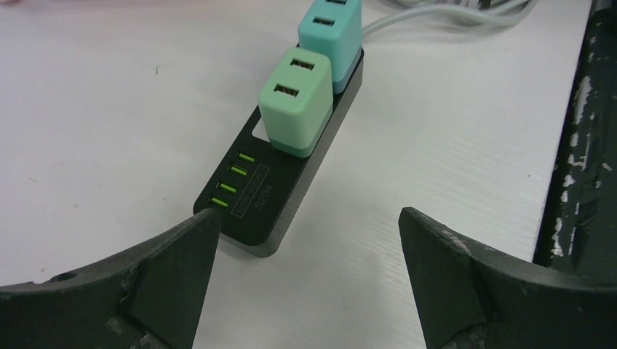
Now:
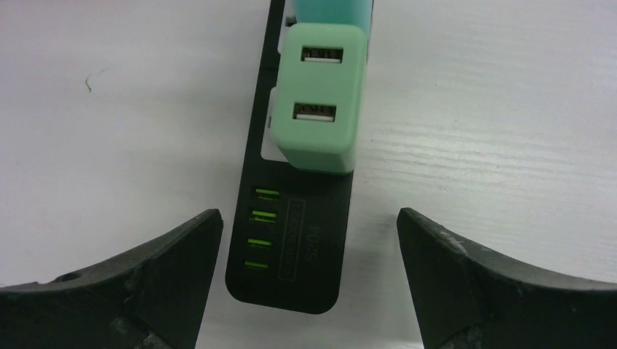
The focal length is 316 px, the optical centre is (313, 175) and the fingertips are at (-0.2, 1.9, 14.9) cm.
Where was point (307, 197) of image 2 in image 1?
[272, 166]
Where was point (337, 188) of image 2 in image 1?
[295, 166]
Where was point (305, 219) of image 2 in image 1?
[265, 179]
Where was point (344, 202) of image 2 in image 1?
[296, 175]
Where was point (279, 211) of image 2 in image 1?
[249, 170]
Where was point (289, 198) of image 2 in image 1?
[259, 164]
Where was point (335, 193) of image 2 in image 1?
[292, 168]
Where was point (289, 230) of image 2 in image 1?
[251, 184]
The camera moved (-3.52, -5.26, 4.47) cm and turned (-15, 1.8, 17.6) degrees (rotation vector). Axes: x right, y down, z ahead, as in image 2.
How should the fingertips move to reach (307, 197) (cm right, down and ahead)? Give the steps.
Match in image 1: (272, 166)
Lens distortion: small
Without the rotation = (272, 166) rotated by (15, -1.8, -17.6) degrees = (246, 97)
Parallax in y = 97 - 197 = -100 px
Pixels from centre = 97 - 175 = -78 px
Depth = (focal length · move down - pixels from centre · move ahead) / parallax = (316 · (-5.26) - (-78) · 4.47) / (-100) = (-1662.16 - (-348.66)) / (-100) = -1313.5 / (-100) = 13.1 cm
Right of the camera = (x - centre x) · depth / focal length = (307 - 313) · 13.1 / 316 = -0.2 cm
Down from the camera = (y - centre y) · depth / focal length = (197 - 175) · 13.1 / 316 = 0.9 cm
From the fingertips = (right, down, depth) - fingertips = (-0.2, 0.9, 13.1) - (-0.2, 1.9, 14.9) = (0.0, -1.0, -1.8) cm
Between the fingers? no
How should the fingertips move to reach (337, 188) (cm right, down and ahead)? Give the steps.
Match in image 1: (295, 166)
Lens distortion: small
Without the rotation = (295, 166) rotated by (15, -1.8, -17.6) degrees = (269, 90)
Parallax in y = 90 - 188 = -98 px
Pixels from centre = 90 - 175 = -85 px
Depth = (focal length · move down - pixels from centre · move ahead) / parallax = (316 · (-5.26) - (-85) · 4.47) / (-98) = (-1662.16 - (-379.95)) / (-98) = -1282.21 / (-98) = 13.1 cm
Right of the camera = (x - centre x) · depth / focal length = (337 - 313) · 13.1 / 316 = 1.0 cm
Down from the camera = (y - centre y) · depth / focal length = (188 - 175) · 13.1 / 316 = 0.5 cm
From the fingertips = (right, down, depth) - fingertips = (1.0, 0.5, 13.1) - (-0.2, 1.9, 14.9) = (1.2, -1.4, -1.8) cm
Between the fingers? no
